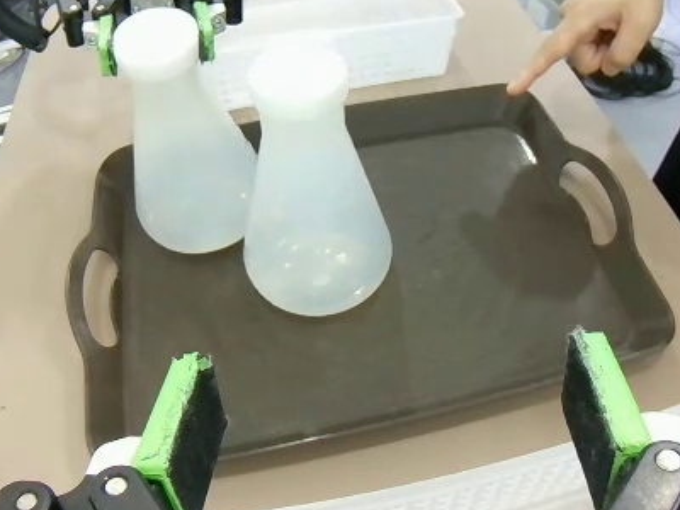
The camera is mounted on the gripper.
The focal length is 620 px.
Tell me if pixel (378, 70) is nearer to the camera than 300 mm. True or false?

false

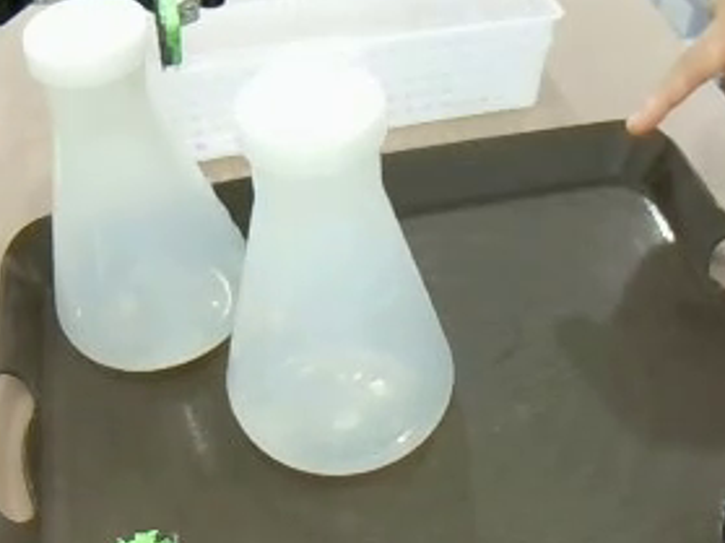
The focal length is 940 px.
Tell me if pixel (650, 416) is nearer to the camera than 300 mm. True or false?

false

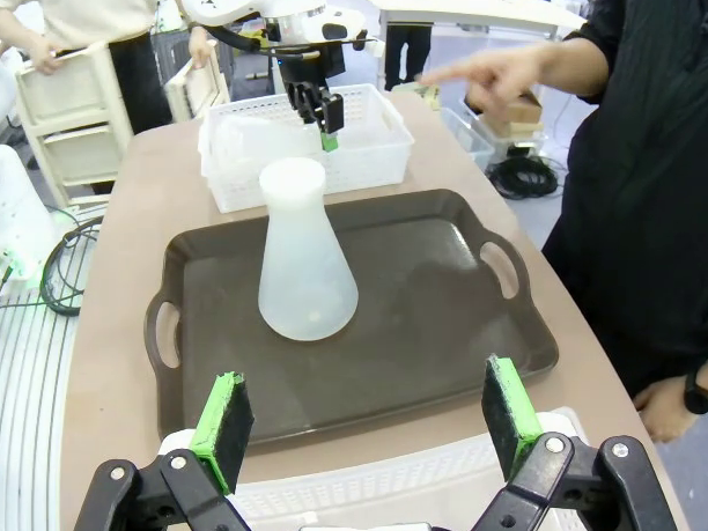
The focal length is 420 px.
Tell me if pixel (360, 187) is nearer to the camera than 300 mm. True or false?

false

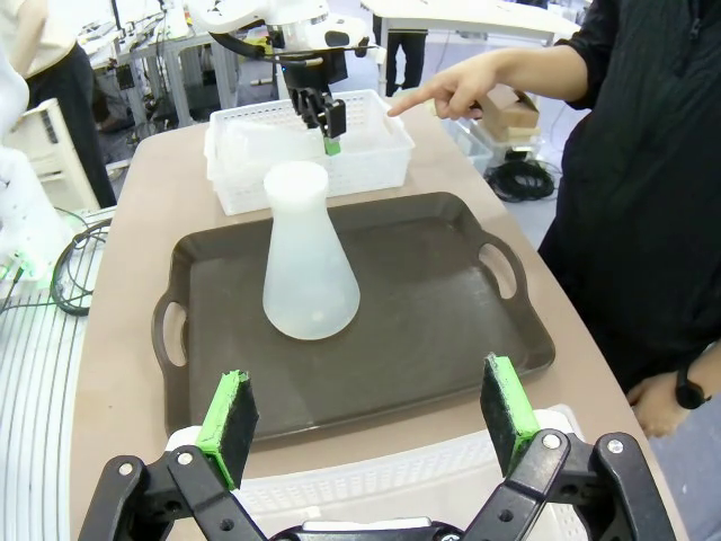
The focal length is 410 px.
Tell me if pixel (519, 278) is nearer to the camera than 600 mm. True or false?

true

